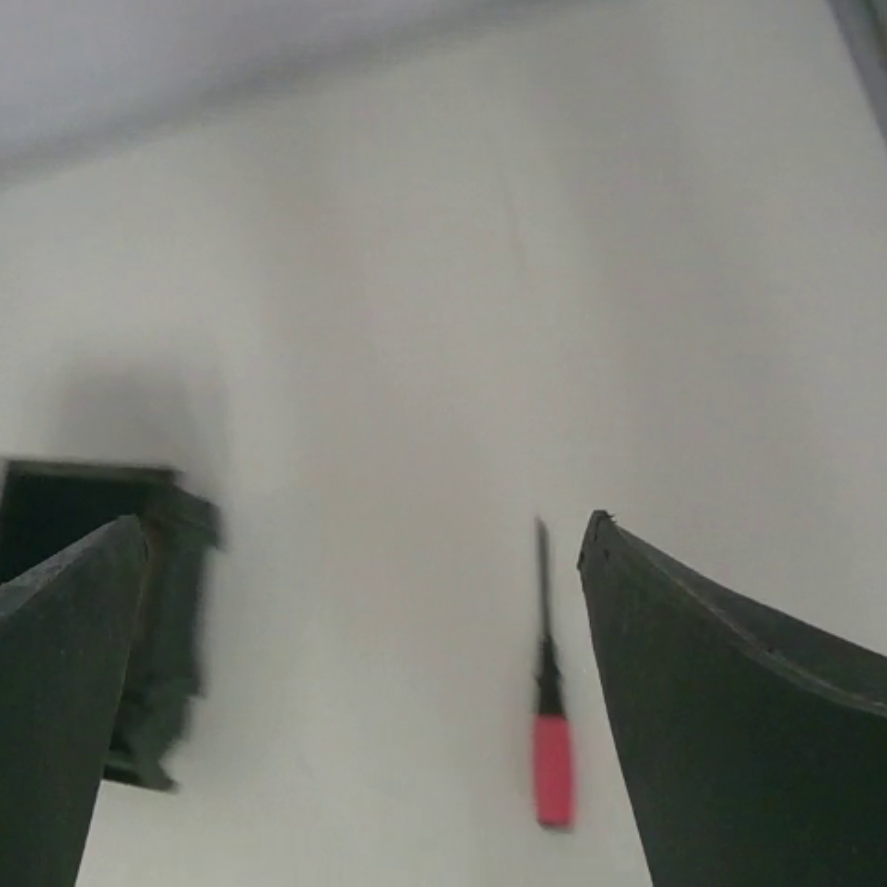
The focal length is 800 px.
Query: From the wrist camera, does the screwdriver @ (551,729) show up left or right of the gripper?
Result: right
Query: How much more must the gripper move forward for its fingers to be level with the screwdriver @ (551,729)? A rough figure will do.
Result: about 3 inches
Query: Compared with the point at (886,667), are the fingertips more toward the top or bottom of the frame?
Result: top
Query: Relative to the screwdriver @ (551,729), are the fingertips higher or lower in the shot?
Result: higher
